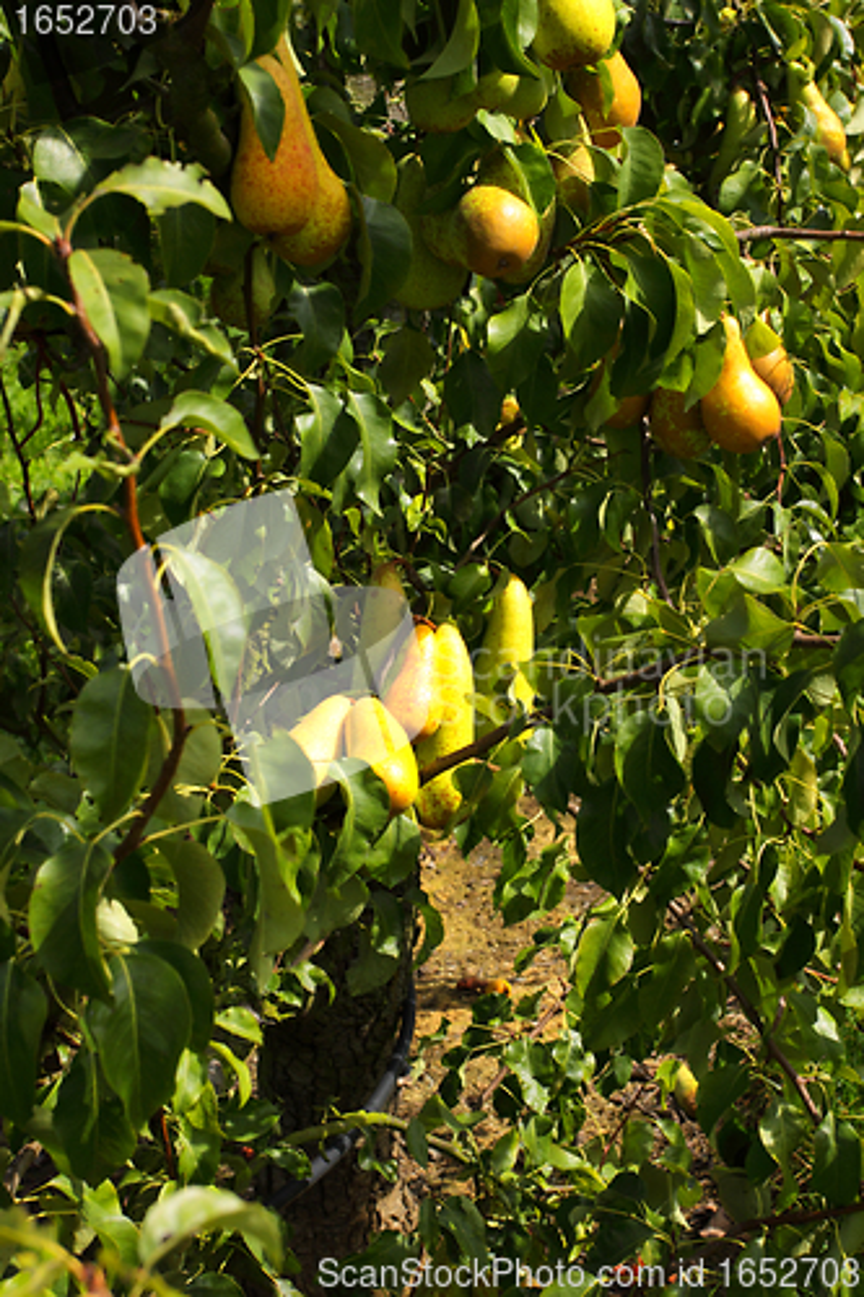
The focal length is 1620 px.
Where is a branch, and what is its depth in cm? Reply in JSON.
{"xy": [748, 1010], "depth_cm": 105.2}
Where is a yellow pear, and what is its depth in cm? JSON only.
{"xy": [323, 208], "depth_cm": 85.1}
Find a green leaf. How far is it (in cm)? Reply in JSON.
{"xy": [141, 1031], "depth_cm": 66.4}
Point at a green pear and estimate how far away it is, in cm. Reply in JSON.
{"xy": [450, 727], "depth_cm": 102.3}
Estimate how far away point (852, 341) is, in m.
1.252
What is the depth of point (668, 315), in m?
0.872
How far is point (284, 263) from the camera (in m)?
0.871
